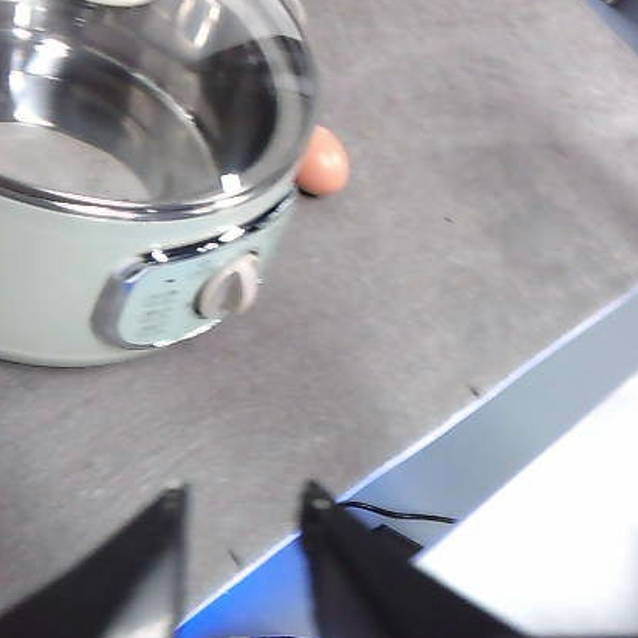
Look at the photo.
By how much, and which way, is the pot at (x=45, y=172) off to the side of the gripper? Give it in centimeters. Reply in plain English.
The sideways correction needed to align the end effector with the pot at (x=45, y=172) is 12.2 centimeters left.

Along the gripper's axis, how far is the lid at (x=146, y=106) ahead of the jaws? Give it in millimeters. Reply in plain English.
The forward distance from the fingertips along the gripper's pointing direction to the lid at (x=146, y=106) is 353 millimeters.

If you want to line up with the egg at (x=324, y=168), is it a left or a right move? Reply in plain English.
With the gripper as reference, the egg at (x=324, y=168) sits to the right.

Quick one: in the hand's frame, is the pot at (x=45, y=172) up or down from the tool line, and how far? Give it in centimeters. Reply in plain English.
The TCP, moving up or down in the gripper's frame to center on the pot at (x=45, y=172), needs to go 3.0 centimeters up.

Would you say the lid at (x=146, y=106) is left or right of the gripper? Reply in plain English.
In this image, the lid at (x=146, y=106) sits on the gripper's left.

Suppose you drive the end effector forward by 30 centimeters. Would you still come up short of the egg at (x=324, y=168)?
yes

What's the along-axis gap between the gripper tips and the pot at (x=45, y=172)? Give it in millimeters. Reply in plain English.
The forward distance from the fingertips along the gripper's pointing direction to the pot at (x=45, y=172) is 329 millimeters.

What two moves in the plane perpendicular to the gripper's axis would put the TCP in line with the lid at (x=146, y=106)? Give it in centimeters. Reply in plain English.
In the tool frame, pointing the fingers straight at the lid at (x=146, y=106) calls for a shift of 6.2 centimeters left and 6.8 centimeters up.

